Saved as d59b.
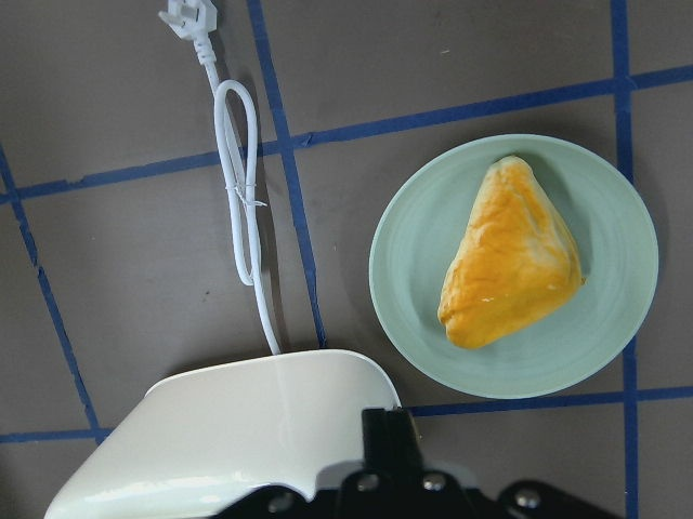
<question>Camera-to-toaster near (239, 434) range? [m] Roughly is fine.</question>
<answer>0.32 meters</answer>
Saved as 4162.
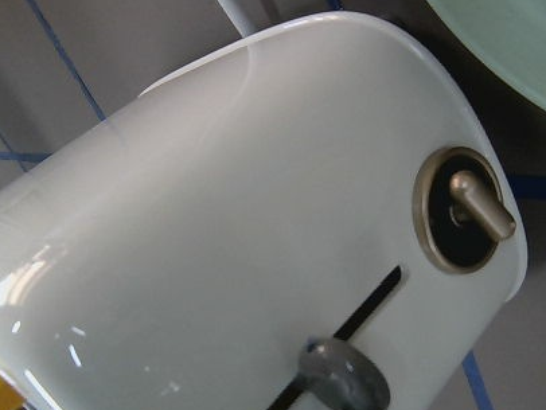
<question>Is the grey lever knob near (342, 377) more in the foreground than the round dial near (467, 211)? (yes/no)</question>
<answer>yes</answer>
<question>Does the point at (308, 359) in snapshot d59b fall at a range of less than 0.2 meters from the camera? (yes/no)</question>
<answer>no</answer>
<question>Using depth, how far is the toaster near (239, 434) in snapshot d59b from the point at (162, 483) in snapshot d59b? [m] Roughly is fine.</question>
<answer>0.05 meters</answer>
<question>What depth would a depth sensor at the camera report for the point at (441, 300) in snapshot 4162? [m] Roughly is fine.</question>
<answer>0.19 meters</answer>
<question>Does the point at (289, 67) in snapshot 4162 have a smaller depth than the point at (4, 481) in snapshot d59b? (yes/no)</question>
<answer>yes</answer>
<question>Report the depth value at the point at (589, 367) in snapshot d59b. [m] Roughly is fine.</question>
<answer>0.37 meters</answer>
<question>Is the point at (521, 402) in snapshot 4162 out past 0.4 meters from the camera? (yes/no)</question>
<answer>no</answer>
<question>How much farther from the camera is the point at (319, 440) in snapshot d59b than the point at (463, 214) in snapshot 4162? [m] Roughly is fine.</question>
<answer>0.12 meters</answer>
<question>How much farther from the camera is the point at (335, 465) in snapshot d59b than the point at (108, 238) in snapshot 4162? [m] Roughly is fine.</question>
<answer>0.13 meters</answer>
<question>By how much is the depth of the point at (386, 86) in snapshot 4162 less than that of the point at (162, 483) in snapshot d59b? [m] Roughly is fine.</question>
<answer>0.10 meters</answer>
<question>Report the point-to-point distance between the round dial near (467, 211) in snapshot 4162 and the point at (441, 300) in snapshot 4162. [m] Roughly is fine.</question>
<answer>0.03 meters</answer>
